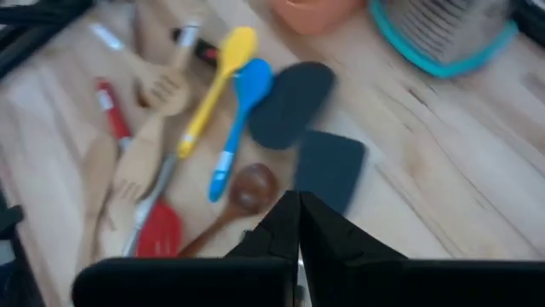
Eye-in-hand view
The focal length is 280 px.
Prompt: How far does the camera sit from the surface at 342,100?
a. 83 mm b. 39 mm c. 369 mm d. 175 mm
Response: c

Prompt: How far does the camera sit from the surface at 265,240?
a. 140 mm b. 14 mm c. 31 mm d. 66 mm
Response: d

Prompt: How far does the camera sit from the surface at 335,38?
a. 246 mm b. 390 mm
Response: b

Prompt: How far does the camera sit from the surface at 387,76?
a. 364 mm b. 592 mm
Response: a

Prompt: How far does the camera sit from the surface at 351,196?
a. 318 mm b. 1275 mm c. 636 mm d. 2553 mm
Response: a

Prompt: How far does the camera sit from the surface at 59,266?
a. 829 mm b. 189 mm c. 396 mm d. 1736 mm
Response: c

